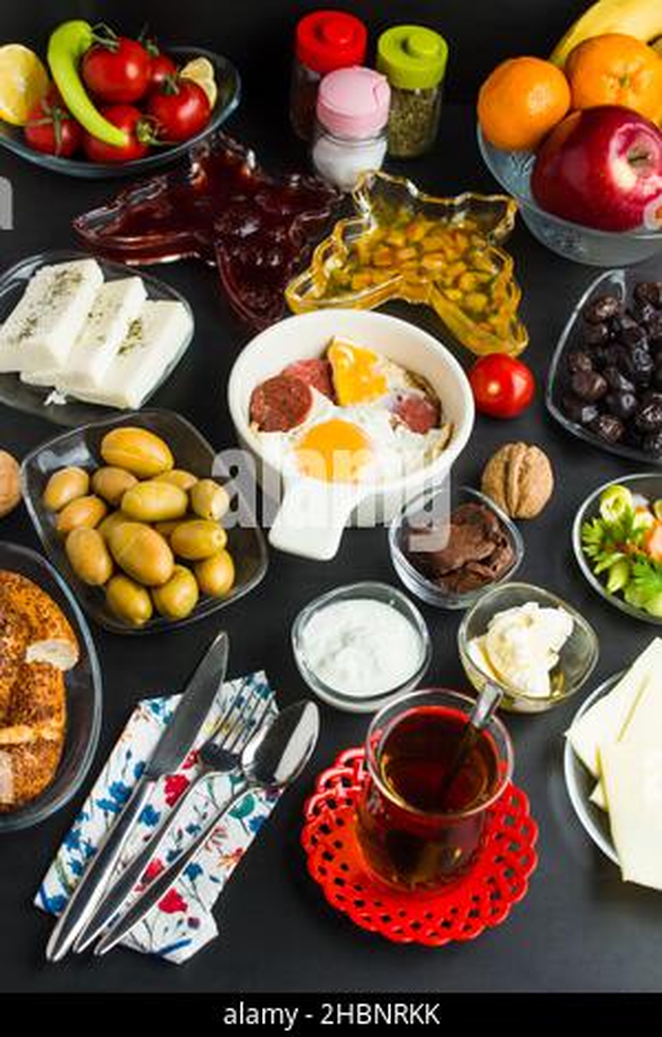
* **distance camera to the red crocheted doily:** 106 centimeters.
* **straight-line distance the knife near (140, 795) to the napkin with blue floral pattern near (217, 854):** 5 centimeters.
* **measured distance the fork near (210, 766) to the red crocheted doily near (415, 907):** 13 centimeters.
